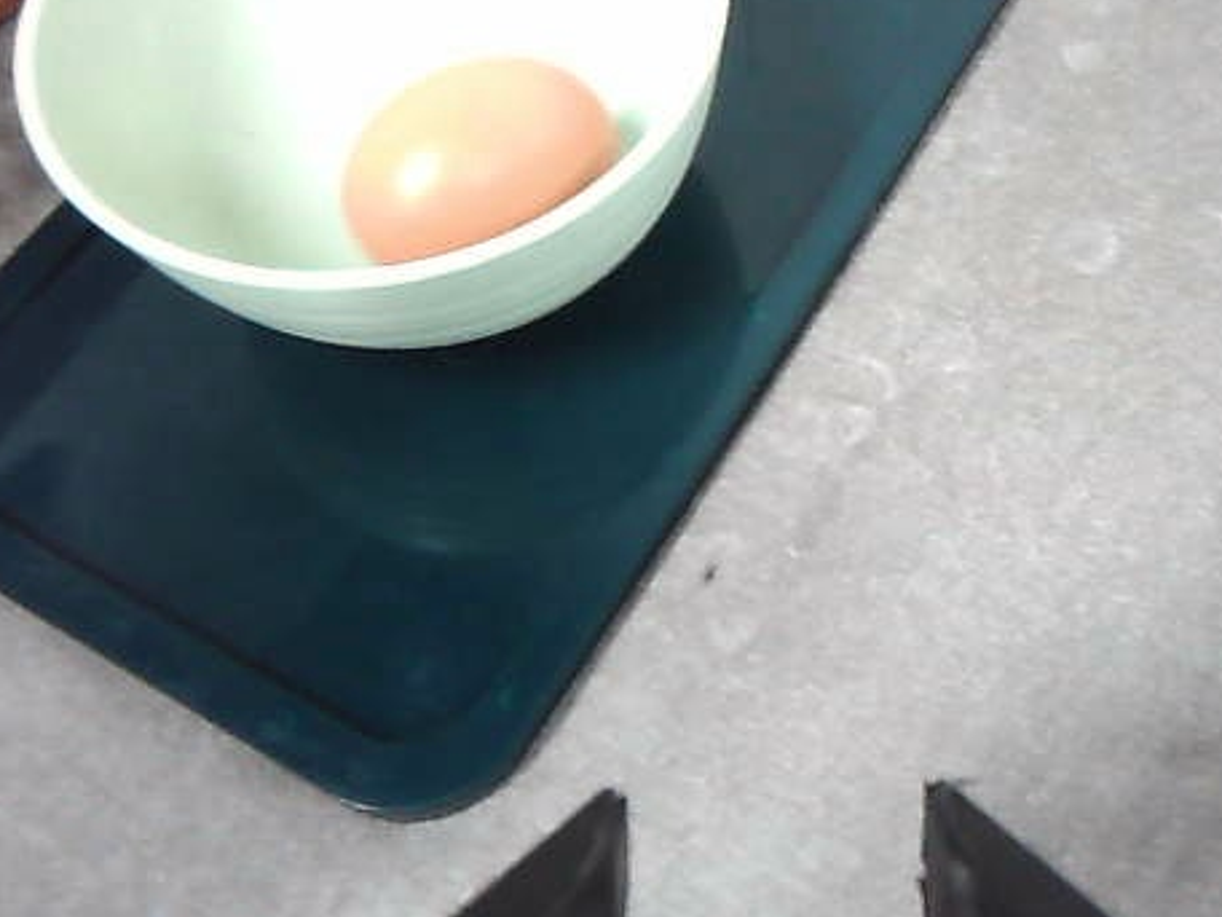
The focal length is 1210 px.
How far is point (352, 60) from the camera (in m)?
0.279
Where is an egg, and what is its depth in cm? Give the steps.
Location: (478, 156)
Edge pixels: (347, 215), (593, 91)
Size in the image = sqrt((593 - 347)^2 + (215 - 91)^2) = 275 px
Actual size: about 5.7 cm
Distance from the camera = focal length * actual size / size in the image = 1210 * 5.7 / 275 = 25.1 cm
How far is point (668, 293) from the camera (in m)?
0.272
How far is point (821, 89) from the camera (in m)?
0.293
